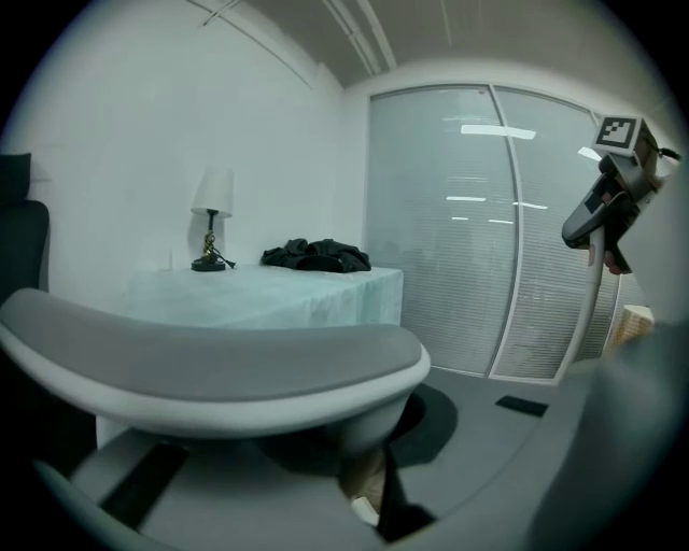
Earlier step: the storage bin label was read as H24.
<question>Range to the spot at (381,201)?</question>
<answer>1134 millimetres</answer>
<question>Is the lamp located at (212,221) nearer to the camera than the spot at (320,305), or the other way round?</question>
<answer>the spot at (320,305)</answer>
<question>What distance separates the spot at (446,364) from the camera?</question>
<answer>1001 millimetres</answer>
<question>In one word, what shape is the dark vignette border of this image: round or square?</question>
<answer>Round</answer>
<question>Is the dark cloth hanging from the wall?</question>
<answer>No, the dark cloth is lying in a heap on the table.</answer>
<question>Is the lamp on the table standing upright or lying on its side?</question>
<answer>The lamp is standing upright.</answer>
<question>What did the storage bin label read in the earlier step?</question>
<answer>The storage bin label read H24.</answer>
